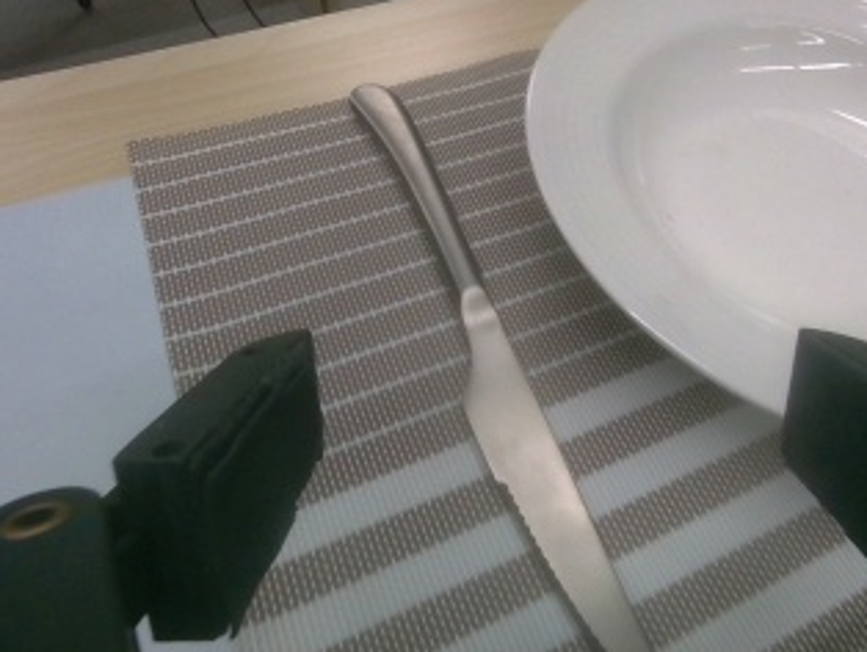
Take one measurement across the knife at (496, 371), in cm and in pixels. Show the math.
Real size: about 1.7 cm
Opposite edges: (468, 385), (518, 362)
Apparent size = sqrt((518 - 468)^2 + (385 - 362)^2) = 55 px
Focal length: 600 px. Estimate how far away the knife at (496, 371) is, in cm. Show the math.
Distance = focal length * real size / apparent size = 600 * 1.7 / 55 = 18.5 cm
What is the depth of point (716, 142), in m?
0.23
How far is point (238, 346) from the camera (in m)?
0.18
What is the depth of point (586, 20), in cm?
21.8
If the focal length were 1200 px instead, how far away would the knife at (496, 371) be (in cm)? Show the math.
Distance = focal length * real size / apparent size = 1200 * 1.7 / 55 = 37.1 cm
